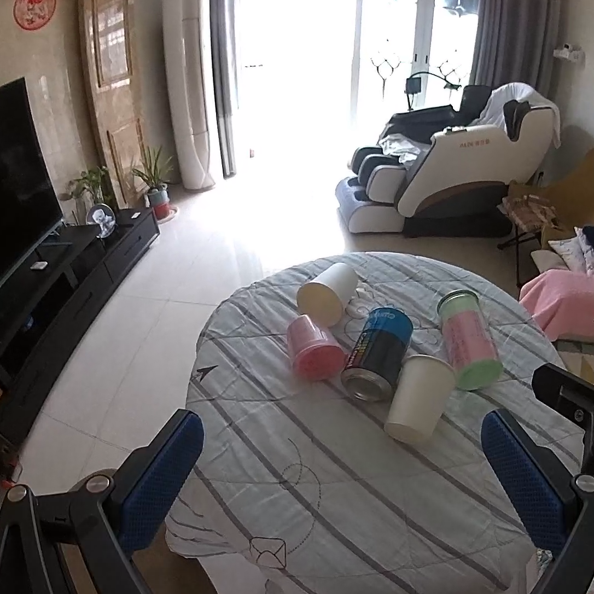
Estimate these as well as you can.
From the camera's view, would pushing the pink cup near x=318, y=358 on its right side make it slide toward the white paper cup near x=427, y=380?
no
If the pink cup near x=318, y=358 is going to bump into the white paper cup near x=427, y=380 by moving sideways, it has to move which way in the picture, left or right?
right
